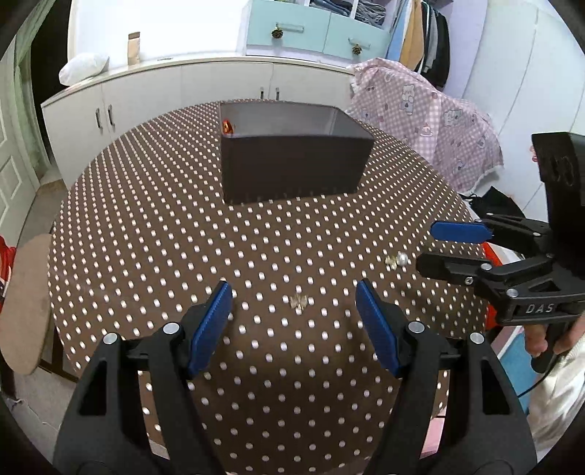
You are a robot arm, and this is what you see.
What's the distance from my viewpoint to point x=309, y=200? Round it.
22 cm
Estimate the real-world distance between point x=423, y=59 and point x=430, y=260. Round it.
137 cm
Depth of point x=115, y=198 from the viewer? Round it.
18 cm
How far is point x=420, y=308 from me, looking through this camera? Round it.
15 cm
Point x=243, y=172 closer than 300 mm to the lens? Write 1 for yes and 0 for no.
1
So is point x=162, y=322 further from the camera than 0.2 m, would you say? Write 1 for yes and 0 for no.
0
